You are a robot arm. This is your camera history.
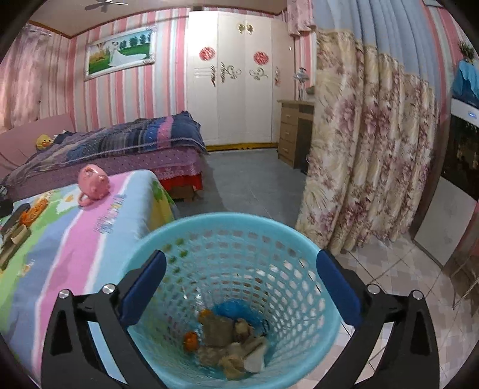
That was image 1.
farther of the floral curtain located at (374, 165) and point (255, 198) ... point (255, 198)
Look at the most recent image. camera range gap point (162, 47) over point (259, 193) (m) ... 0.58
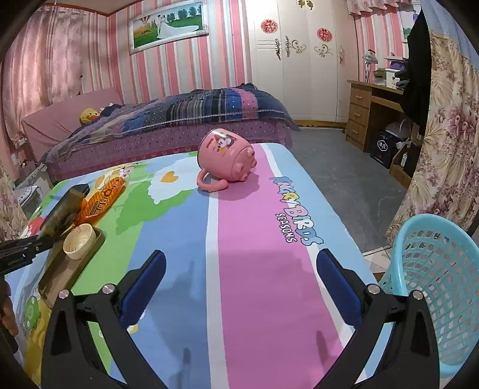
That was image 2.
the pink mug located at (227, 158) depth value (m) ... 0.26
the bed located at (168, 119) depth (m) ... 0.94
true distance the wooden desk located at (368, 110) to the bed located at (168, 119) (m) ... 1.78
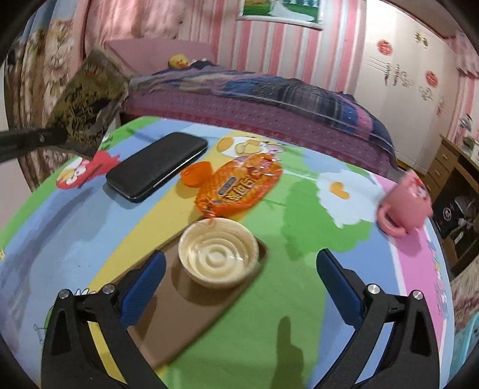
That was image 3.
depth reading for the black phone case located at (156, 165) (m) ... 0.22
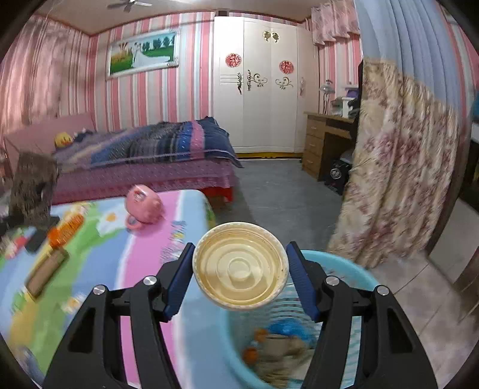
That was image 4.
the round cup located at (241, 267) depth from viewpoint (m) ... 0.11
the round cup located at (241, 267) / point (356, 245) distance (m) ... 0.73
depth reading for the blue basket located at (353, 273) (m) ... 0.25
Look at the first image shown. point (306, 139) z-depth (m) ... 1.80
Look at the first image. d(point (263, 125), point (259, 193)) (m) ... 1.51
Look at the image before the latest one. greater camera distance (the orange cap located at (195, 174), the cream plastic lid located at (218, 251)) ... orange cap
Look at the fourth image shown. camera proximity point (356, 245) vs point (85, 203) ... point (85, 203)
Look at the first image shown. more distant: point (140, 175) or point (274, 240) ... point (140, 175)
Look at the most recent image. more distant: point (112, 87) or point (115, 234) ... point (112, 87)
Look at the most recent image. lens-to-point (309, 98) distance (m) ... 2.34
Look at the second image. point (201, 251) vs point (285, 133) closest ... point (201, 251)
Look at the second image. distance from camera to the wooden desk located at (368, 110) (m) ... 1.35
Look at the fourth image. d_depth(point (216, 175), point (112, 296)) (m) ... 1.07
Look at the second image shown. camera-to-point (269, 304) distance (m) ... 0.14
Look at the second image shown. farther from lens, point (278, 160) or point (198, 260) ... point (278, 160)
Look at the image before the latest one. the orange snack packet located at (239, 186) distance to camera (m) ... 0.22
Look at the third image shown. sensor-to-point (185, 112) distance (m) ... 1.08
